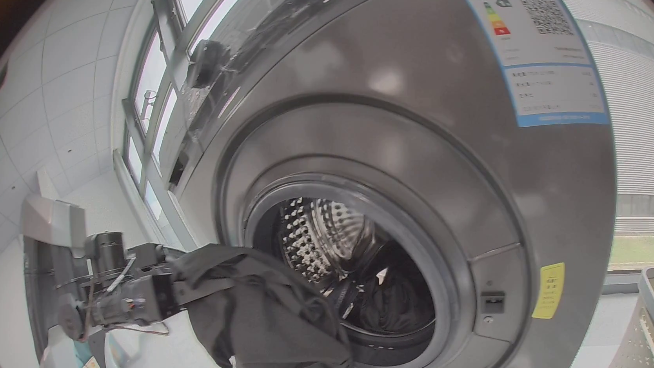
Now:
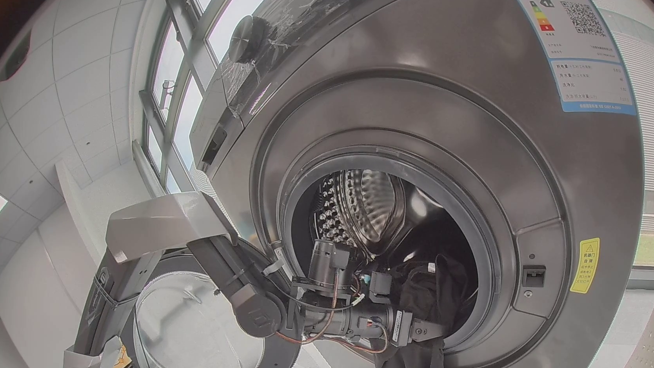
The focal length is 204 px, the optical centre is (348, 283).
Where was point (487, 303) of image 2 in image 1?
[447, 329]
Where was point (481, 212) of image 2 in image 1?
[432, 239]
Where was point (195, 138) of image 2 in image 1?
[162, 158]
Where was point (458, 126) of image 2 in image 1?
[404, 150]
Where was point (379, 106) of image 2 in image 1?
[324, 132]
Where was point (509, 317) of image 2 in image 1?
[471, 342]
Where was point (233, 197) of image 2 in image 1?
[198, 219]
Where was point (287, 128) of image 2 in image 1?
[242, 154]
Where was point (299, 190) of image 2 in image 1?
[256, 216]
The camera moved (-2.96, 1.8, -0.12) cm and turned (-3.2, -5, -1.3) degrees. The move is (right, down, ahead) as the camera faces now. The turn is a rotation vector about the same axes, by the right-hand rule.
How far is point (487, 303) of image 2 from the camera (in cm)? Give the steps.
Match in image 1: (447, 329)
Lens distortion: too large to triangulate
Depth by eye ≈ 19.3 cm
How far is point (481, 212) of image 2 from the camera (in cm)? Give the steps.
Match in image 1: (432, 239)
Lens distortion: too large to triangulate
Depth by eye ≈ 14.7 cm
